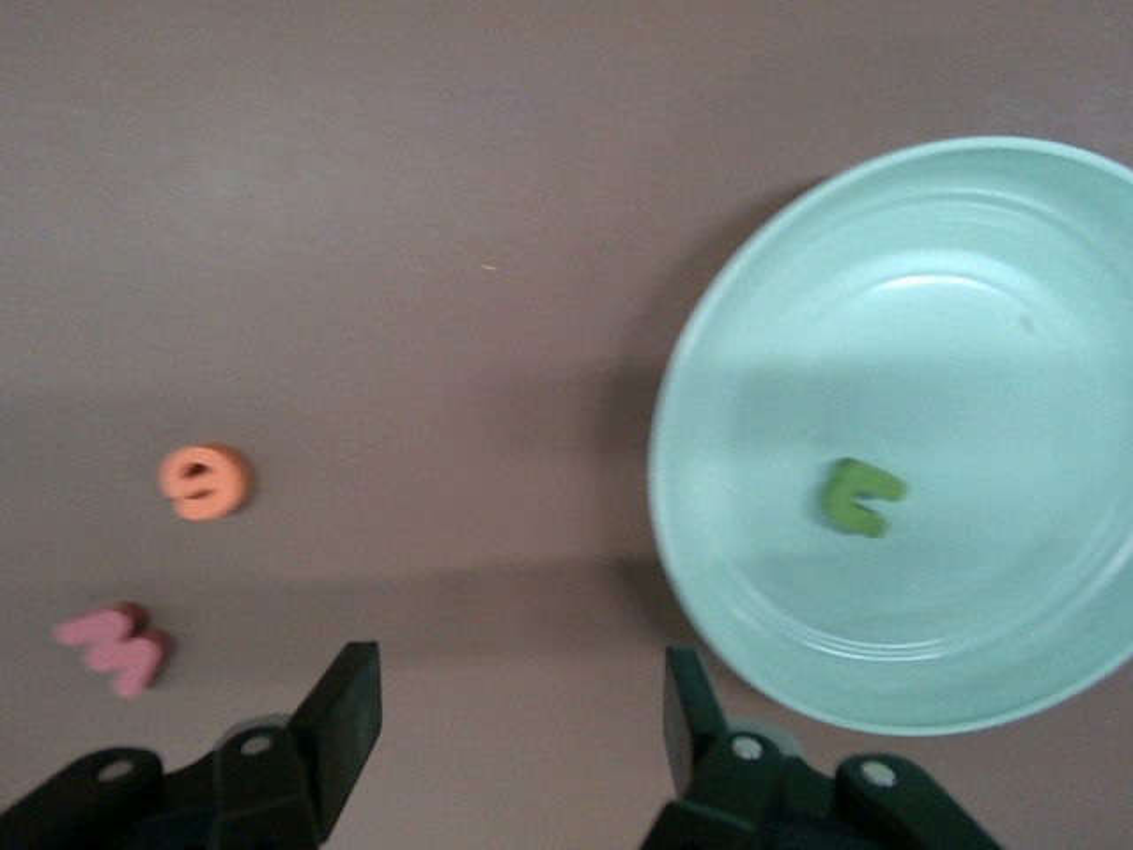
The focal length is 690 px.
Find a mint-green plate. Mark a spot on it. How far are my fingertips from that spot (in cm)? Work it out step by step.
Where the fingertips would meet: pixel (525, 677), depth ≈ 16.4 cm
Mint-green plate: pixel (923, 323), depth ≈ 23.2 cm
Ahead = object depth - fingertip depth = 23.2 - 16.4 = 6.8 cm
Right of the fingertips ≈ 13.1 cm
Down from the fingertips ≈ -9.5 cm
Distance = √(ahead² + right² + down²) = √(6.8² + 13.1² + (-9.5)²) = 17.6 cm
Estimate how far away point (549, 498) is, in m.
0.245
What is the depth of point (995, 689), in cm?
24.7
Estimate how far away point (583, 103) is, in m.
0.219
